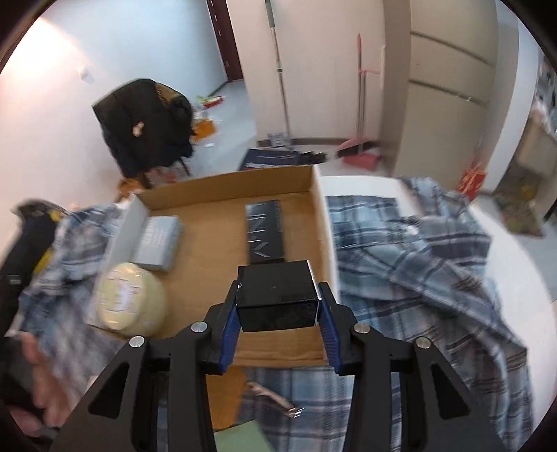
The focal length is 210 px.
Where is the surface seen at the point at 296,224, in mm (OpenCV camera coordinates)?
(19, -8, 221)

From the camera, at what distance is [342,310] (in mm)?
90

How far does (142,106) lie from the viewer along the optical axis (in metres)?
0.922

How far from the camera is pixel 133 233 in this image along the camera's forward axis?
0.232 meters

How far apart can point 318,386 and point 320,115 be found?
154.1cm

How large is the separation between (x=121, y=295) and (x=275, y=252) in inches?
5.94

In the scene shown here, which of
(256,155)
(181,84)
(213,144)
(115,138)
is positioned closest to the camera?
(115,138)

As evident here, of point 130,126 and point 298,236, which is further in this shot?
point 130,126

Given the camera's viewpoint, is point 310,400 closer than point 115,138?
Yes

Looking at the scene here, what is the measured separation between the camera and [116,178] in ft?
4.935

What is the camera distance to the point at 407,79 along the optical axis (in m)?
0.661

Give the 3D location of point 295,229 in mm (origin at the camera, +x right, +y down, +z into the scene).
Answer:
(18, -2, 218)

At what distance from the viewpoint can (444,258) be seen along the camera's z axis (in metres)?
0.147

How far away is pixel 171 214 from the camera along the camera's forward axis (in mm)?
256

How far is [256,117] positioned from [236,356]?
1.604m

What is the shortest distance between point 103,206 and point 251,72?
4.306 feet

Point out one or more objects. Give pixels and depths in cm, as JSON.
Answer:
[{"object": "metal clip", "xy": [279, 398], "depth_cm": 13.1}, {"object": "flat grey-blue box", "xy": [159, 242], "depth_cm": 21.2}, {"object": "plaid cloth", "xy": [418, 261], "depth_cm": 15.5}, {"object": "long black box", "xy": [265, 231], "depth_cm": 20.1}, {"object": "shallow cardboard box", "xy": [195, 275], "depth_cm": 20.6}, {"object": "glossy black cube box", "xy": [277, 296], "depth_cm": 10.1}]

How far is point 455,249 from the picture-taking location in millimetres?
156
